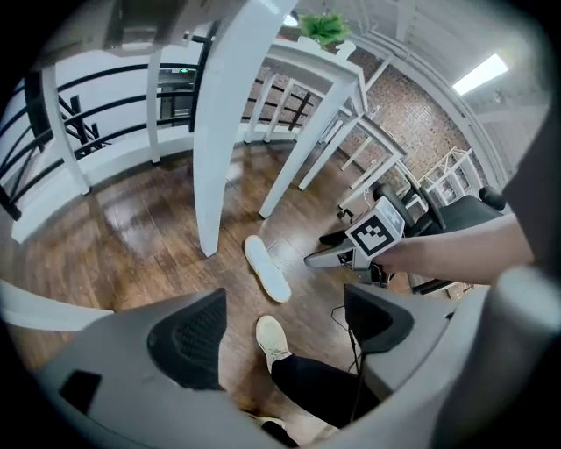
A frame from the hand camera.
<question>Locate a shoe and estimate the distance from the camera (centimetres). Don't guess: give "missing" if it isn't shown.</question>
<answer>272,339, 43.9 centimetres</answer>
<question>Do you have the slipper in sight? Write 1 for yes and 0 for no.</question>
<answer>1</answer>
